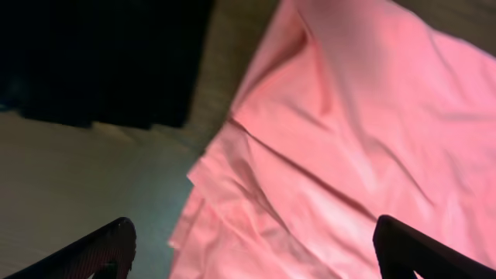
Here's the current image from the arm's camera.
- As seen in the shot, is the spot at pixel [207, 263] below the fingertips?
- yes
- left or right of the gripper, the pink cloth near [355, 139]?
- right
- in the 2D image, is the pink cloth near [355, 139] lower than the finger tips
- no
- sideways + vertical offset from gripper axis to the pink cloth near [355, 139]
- right: 4.1in, then down: 1.5in
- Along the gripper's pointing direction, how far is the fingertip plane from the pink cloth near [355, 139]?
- 6.1in
